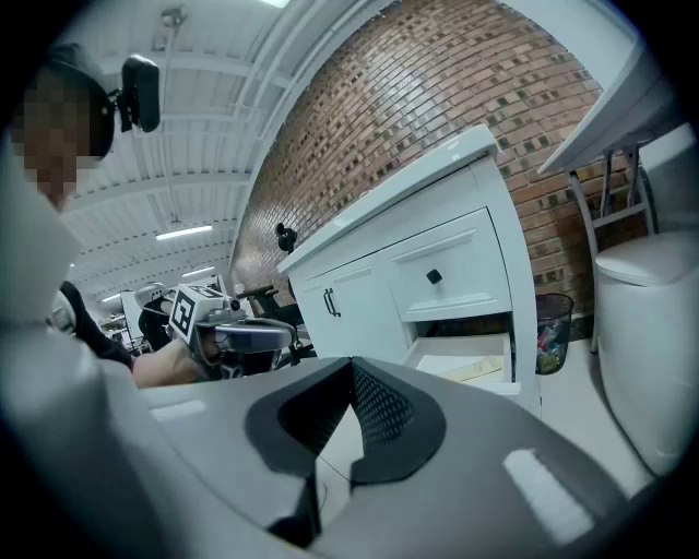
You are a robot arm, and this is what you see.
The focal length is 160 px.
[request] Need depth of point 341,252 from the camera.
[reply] 57.6 cm
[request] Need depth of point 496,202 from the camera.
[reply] 24.0 cm
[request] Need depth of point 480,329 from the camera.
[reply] 68.5 cm
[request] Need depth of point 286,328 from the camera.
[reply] 20.2 cm
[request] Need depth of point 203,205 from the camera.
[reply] 269.2 cm
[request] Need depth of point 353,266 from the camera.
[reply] 55.2 cm
